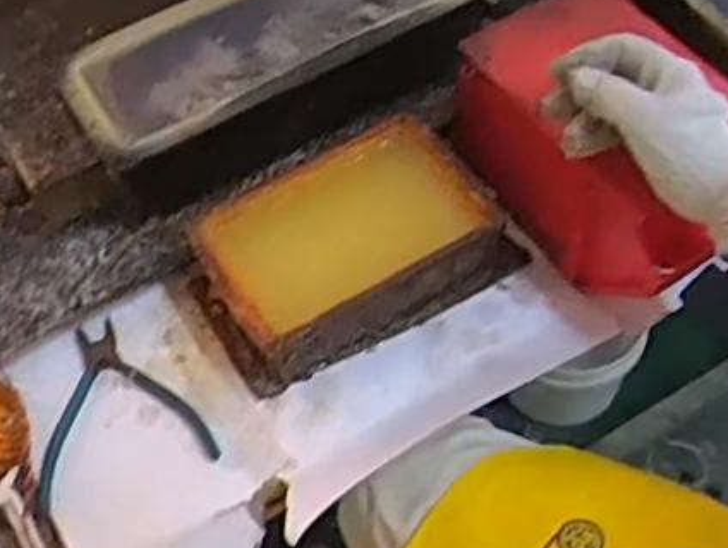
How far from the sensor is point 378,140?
73.5cm

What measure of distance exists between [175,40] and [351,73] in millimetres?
146

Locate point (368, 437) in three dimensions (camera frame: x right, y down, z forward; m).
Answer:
(0.003, 0.113, 0.668)

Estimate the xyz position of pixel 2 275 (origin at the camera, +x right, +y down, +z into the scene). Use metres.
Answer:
(-0.293, 0.001, 0.773)

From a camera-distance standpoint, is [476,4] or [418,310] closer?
[418,310]

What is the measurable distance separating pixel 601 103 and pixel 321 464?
30.3cm

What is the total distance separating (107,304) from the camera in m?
0.740

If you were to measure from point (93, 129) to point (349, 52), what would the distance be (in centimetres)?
21.4

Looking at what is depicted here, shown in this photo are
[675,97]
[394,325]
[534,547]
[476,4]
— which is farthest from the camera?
[476,4]

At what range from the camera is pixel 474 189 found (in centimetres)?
71.8

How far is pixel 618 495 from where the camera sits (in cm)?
65.9

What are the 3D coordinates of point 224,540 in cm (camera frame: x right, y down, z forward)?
(-9.6, 18.2, 65.9)

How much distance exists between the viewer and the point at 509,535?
63.8 centimetres

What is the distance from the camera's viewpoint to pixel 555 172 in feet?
2.216

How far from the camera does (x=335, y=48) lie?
779 millimetres

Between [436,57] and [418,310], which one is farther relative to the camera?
[436,57]

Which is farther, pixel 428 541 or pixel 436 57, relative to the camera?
pixel 436 57

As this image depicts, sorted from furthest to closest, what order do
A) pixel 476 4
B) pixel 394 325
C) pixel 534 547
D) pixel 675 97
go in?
pixel 476 4, pixel 394 325, pixel 534 547, pixel 675 97

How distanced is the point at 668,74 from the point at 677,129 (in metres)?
0.039

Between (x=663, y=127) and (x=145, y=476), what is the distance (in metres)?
0.417

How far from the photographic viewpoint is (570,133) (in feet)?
2.041

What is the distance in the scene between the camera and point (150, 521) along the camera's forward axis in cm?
65.8

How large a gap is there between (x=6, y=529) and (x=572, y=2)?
0.566 m
